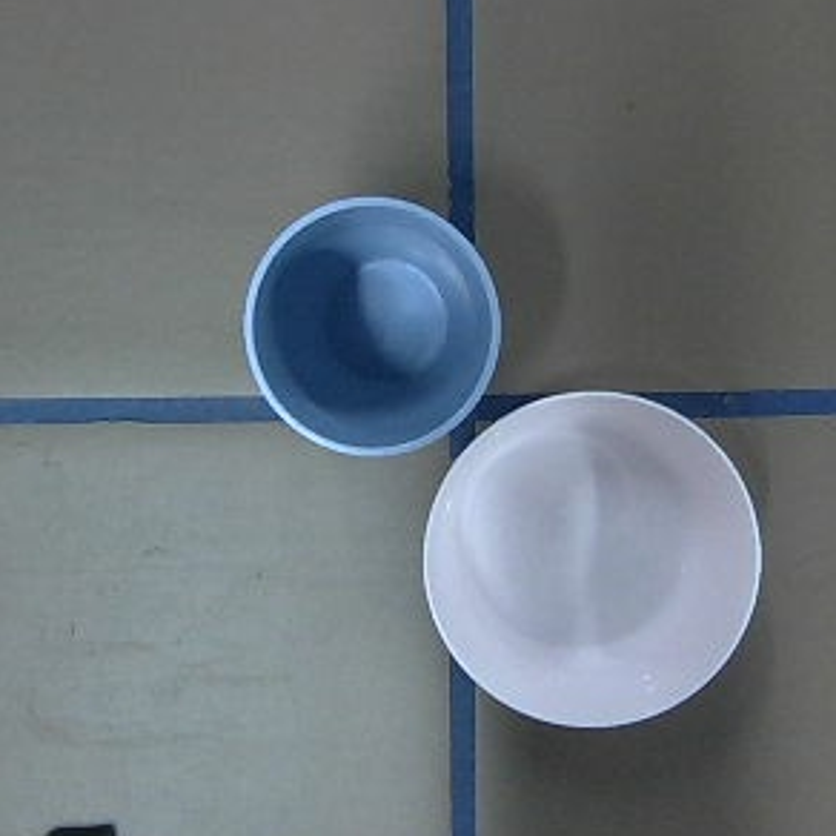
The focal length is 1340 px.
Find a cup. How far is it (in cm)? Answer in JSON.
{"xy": [370, 330], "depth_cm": 51.2}
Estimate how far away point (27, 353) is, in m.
0.513
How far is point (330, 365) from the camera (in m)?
0.511
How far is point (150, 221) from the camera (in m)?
0.509
